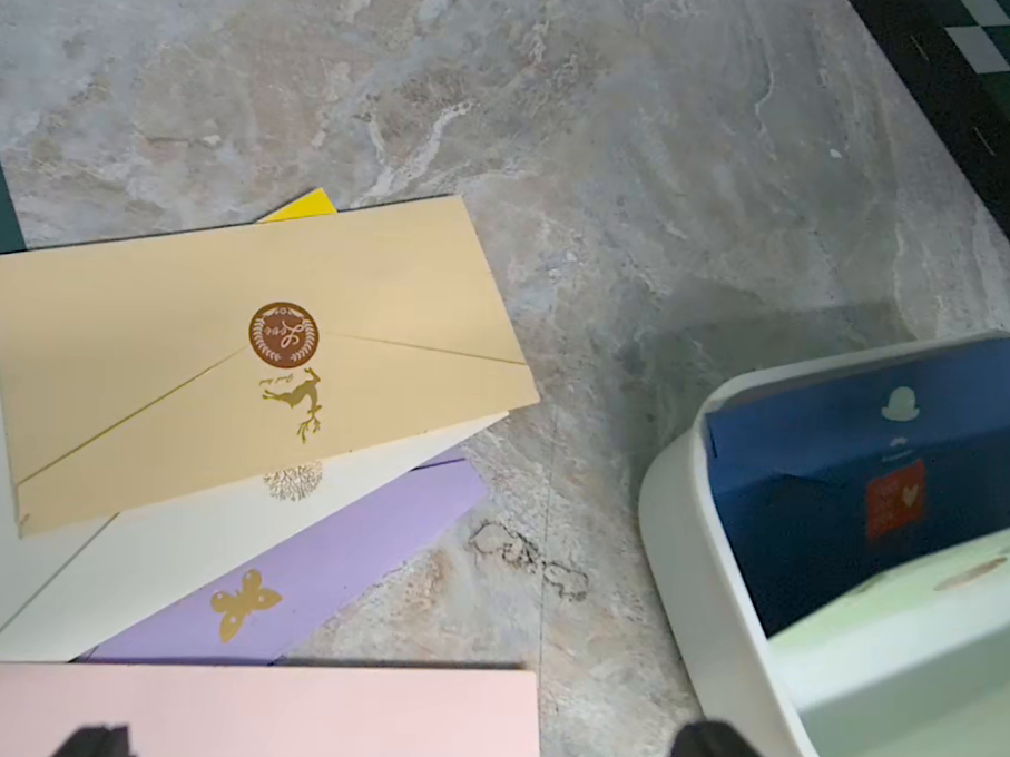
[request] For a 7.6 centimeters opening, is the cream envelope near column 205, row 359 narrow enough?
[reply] no
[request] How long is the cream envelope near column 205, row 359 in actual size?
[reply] about 22 centimeters
